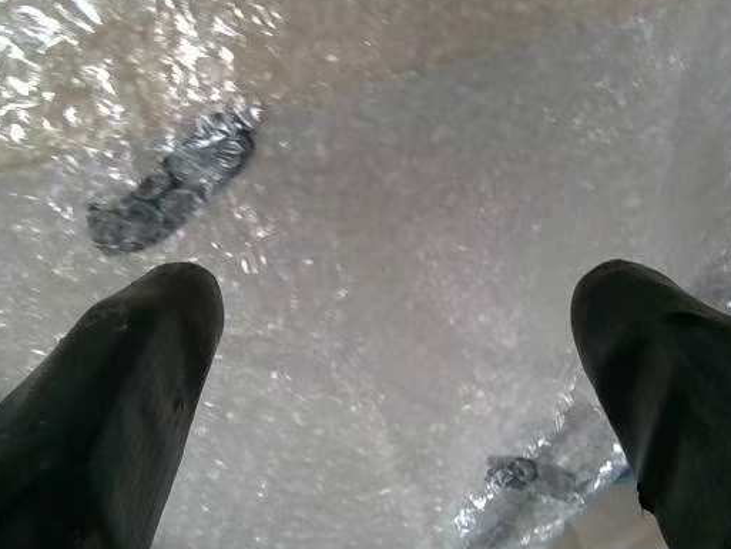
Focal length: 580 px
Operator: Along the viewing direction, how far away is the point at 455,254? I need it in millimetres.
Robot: about 222 millimetres
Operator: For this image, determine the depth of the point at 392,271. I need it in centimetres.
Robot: about 21.5 centimetres
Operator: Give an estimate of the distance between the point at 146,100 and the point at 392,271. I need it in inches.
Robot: about 4.0 inches
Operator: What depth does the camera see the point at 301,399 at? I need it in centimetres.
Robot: about 24.0 centimetres
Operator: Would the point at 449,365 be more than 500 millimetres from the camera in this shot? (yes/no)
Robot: no
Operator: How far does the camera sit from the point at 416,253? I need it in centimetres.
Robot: about 21.4 centimetres
